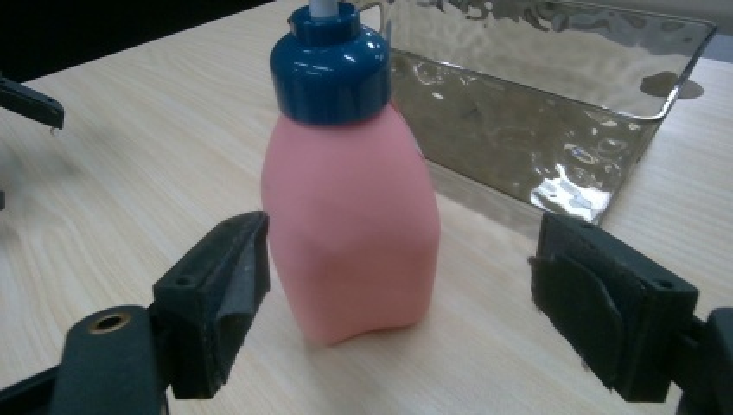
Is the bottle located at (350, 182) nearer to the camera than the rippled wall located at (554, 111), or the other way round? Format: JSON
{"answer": "bottle"}
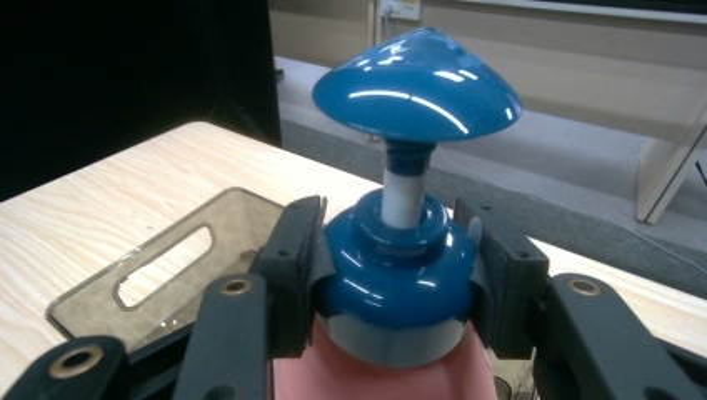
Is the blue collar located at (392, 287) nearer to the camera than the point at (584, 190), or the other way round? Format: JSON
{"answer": "blue collar located at (392, 287)"}
